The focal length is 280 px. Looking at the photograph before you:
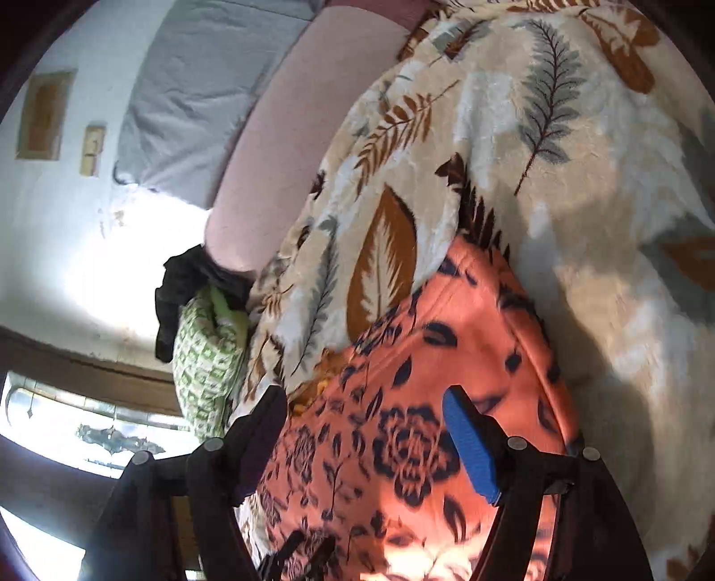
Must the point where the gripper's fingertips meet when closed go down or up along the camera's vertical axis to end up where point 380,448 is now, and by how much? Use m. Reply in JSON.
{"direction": "down", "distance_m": 0.060}

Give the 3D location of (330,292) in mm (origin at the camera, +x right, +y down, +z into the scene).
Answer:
(-41, -29, 353)

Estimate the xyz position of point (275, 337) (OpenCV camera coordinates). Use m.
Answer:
(-0.152, 0.040, 0.465)

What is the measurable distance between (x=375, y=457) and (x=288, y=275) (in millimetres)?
365

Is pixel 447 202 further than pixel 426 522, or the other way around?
pixel 447 202

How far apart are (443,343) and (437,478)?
8.3 cm

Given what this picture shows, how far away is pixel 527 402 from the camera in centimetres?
10.8

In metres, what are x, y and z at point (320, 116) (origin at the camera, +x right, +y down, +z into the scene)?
(-0.070, -0.324, 0.362)

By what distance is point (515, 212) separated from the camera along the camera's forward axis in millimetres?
159

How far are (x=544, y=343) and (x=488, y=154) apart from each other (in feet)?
0.516

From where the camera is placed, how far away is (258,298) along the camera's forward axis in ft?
1.912

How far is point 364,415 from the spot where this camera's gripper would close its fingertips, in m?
0.084

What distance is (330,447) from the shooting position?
0.232 metres

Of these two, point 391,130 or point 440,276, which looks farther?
point 391,130

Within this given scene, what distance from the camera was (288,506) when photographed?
0.284 m

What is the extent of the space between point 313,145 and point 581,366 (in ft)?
1.533

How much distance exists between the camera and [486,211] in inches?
7.04

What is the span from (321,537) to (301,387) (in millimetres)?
192

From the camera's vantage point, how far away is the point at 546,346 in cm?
10.9

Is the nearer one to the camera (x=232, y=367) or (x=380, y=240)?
(x=380, y=240)

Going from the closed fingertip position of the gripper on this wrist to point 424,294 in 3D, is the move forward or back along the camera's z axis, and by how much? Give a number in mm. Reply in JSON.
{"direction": "forward", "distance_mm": 48}

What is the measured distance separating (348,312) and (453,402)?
224mm

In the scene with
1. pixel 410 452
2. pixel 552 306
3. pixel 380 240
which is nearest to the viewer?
pixel 552 306

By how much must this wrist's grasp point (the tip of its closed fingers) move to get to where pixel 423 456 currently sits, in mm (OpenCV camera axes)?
(37, 52, 23)

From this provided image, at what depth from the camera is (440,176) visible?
21.9 centimetres

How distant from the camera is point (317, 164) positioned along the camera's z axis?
417mm

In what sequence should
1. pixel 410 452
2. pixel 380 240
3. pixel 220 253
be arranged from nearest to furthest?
pixel 410 452 → pixel 380 240 → pixel 220 253
